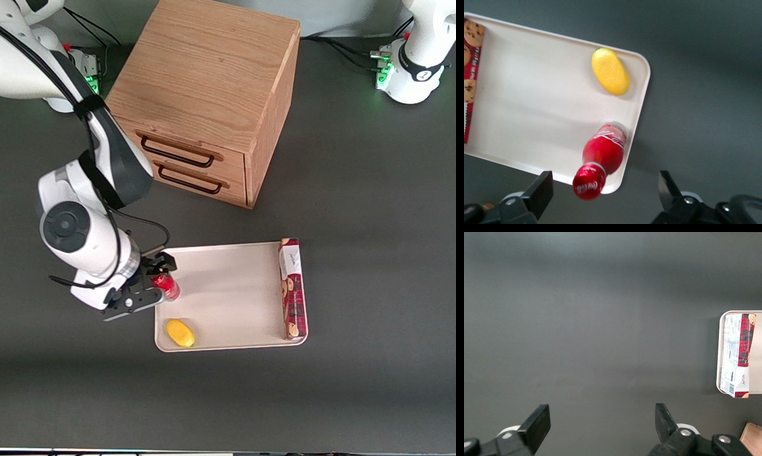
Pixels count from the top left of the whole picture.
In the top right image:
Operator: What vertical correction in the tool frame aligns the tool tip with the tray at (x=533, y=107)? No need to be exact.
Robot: Target offset 37 millimetres up.
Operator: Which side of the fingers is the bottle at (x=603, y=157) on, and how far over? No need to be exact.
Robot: That's 5 millimetres to the left.
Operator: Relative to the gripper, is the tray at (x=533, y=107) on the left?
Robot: yep
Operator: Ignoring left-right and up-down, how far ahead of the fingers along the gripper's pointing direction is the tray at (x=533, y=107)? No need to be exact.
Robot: It's 200 millimetres.
